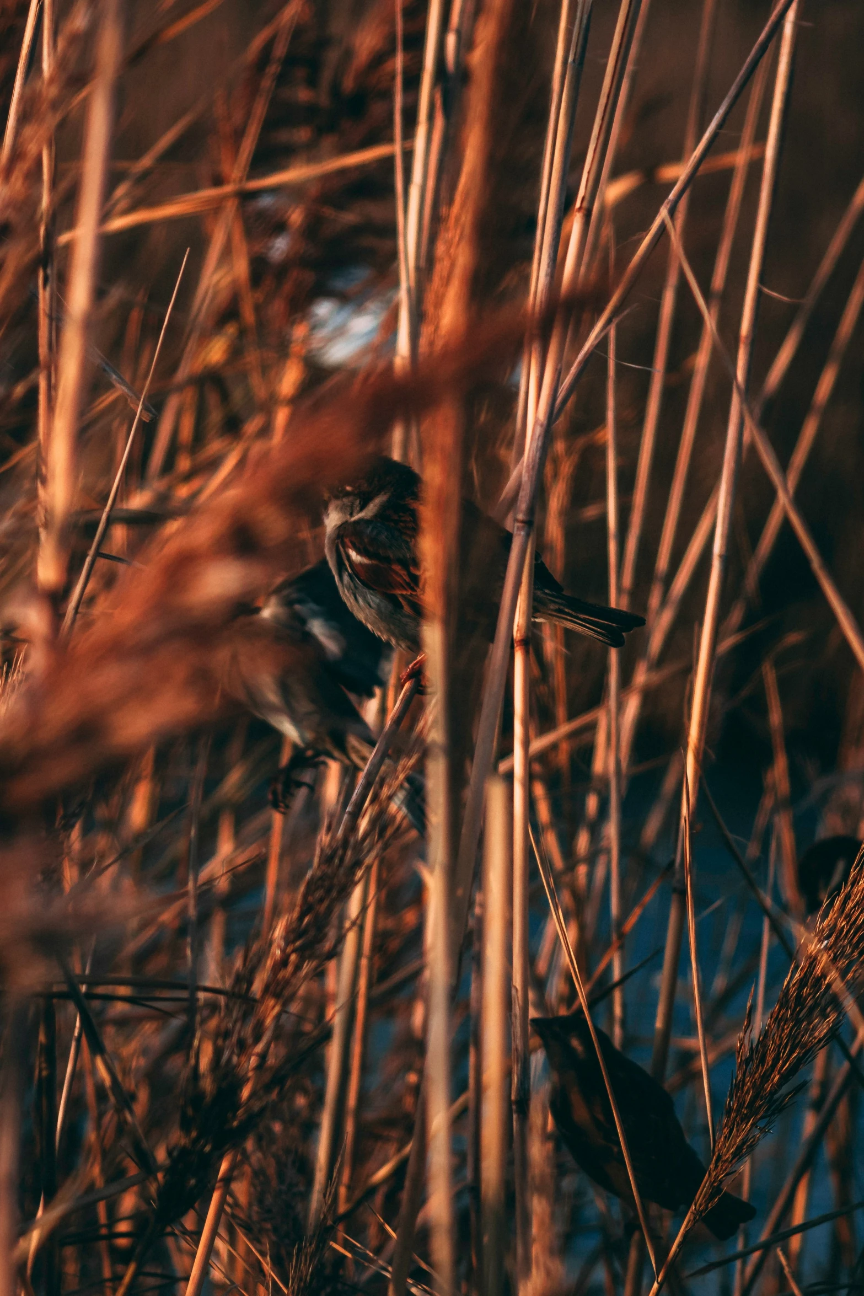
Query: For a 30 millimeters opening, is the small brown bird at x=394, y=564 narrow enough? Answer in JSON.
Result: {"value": false}
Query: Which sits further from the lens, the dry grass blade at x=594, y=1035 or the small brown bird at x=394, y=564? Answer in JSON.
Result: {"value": "small brown bird"}
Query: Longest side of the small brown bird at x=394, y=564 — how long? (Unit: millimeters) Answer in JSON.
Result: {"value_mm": 147}
